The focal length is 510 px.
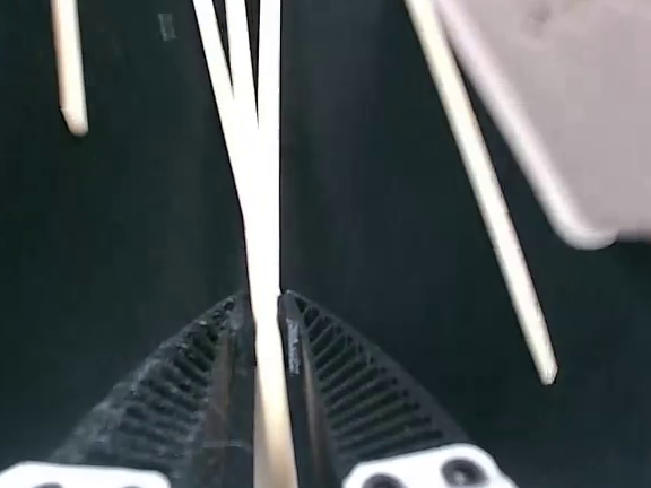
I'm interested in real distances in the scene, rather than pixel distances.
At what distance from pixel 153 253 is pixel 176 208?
16mm

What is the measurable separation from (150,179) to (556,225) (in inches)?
5.50

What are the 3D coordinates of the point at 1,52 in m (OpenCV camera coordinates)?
(-0.093, -0.055, 0.143)

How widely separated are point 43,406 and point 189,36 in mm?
119

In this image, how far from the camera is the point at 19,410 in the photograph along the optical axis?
0.15 meters

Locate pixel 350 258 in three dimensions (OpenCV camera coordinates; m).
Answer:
(0.008, 0.005, 0.170)

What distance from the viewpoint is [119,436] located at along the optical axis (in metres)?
0.08

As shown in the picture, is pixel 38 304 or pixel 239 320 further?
pixel 38 304

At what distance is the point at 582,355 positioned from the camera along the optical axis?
0.19m

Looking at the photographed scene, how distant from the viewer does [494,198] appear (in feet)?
0.59

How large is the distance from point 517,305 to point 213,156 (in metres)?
0.12

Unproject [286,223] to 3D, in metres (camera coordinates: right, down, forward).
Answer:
(-0.013, -0.007, 0.164)

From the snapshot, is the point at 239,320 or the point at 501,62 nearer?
the point at 239,320

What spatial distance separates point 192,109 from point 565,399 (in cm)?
16.4

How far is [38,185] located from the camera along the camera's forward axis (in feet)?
0.48

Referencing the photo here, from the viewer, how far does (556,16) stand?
14.1cm

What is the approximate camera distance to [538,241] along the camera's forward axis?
185 millimetres

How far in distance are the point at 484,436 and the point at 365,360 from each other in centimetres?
9.9

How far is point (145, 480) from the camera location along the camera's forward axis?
7.4 cm

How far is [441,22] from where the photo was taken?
0.570 ft
